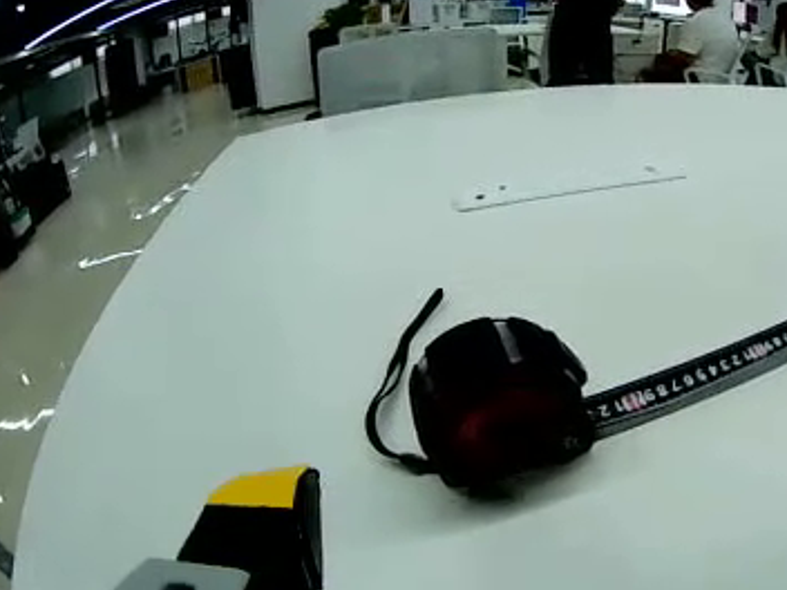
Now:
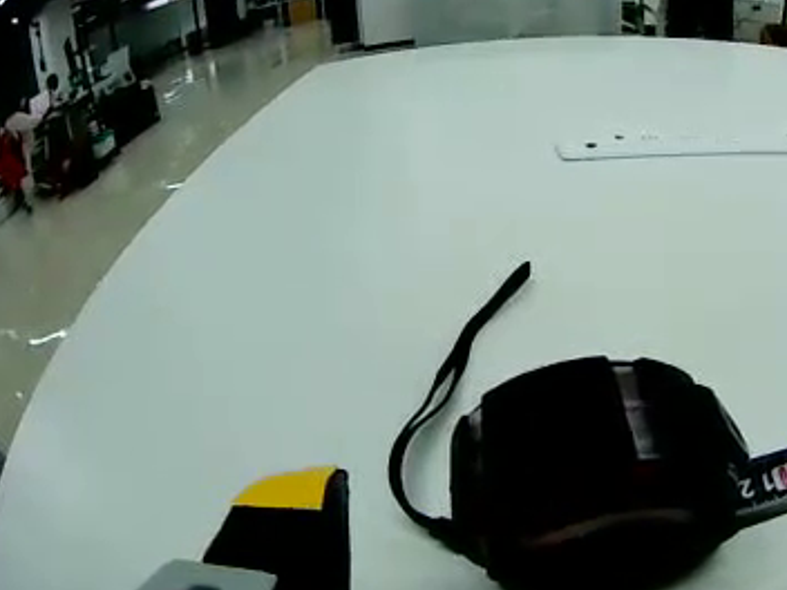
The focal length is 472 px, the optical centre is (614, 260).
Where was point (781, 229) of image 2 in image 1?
[631, 242]
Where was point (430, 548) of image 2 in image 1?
[399, 475]
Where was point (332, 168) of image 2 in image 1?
[273, 232]
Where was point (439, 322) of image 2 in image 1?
[382, 335]
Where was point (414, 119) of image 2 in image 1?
[333, 185]
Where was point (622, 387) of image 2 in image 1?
[499, 328]
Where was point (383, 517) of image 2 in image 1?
[364, 462]
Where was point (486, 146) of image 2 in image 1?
[396, 203]
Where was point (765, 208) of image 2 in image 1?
[619, 229]
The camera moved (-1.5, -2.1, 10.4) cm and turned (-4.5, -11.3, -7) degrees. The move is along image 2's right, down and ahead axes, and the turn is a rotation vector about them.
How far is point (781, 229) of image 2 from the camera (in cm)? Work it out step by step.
Same point in image 1: (631, 242)
Lens distortion: too large to triangulate
Depth ≈ 33.2 cm
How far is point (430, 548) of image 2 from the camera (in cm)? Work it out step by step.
Same point in image 1: (399, 475)
Lens distortion: too large to triangulate
Depth ≈ 14.3 cm
